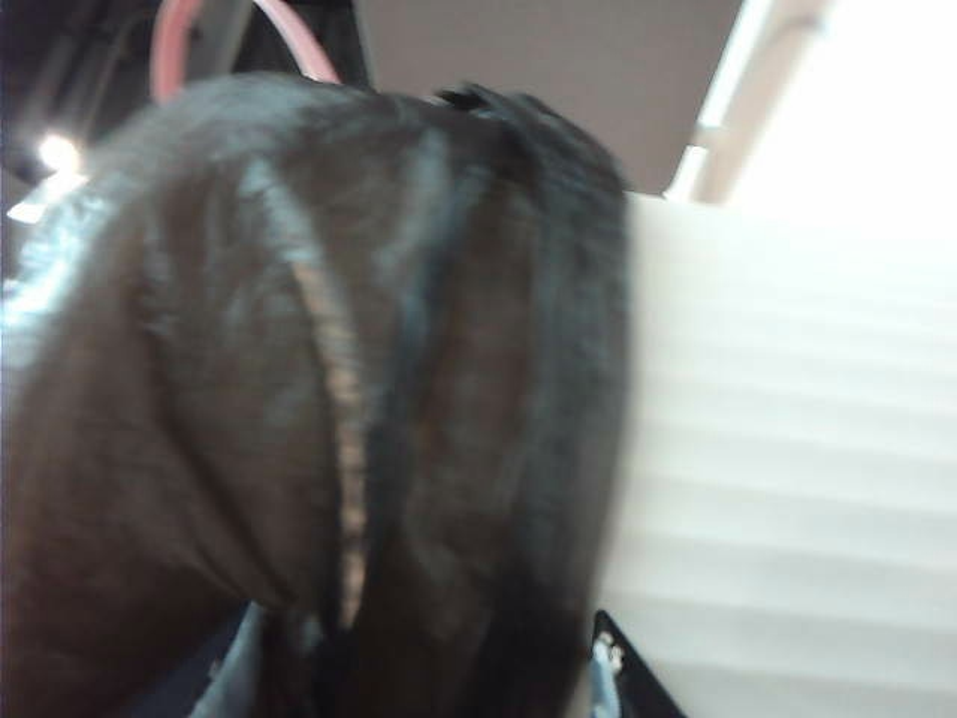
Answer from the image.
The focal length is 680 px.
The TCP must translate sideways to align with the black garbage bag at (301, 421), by 0.7 in left.
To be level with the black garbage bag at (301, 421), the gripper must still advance 0.6 in.
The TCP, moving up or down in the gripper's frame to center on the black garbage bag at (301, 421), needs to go 0.9 in up.
